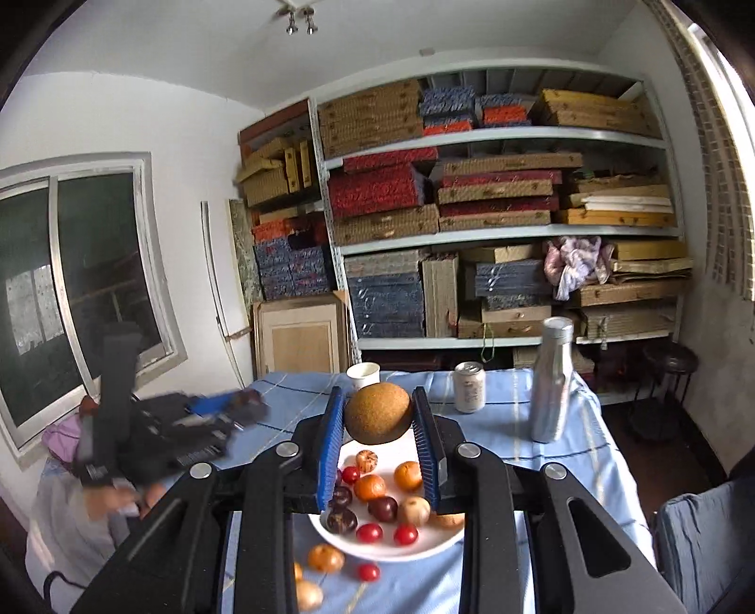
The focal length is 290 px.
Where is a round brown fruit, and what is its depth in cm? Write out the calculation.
Location: (378, 413)
Endpoints: (368, 386), (387, 443)
Size in the image = sqrt((387 - 368)^2 + (443 - 386)^2) = 60 px
Real size: about 2.5 cm
Distance from the camera = focal length * real size / size in the image = 290 * 2.5 / 60 = 12.1 cm
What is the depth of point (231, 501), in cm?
6.2
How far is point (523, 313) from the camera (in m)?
1.27
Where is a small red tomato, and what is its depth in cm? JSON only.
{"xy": [368, 572], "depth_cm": 24.2}
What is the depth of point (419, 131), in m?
1.15
